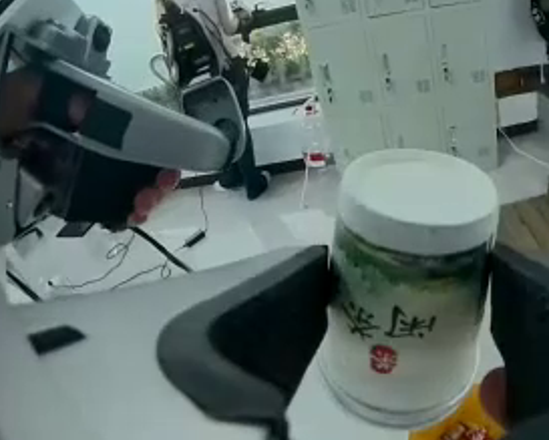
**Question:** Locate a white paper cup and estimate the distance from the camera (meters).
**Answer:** 409,284, 0.08 m

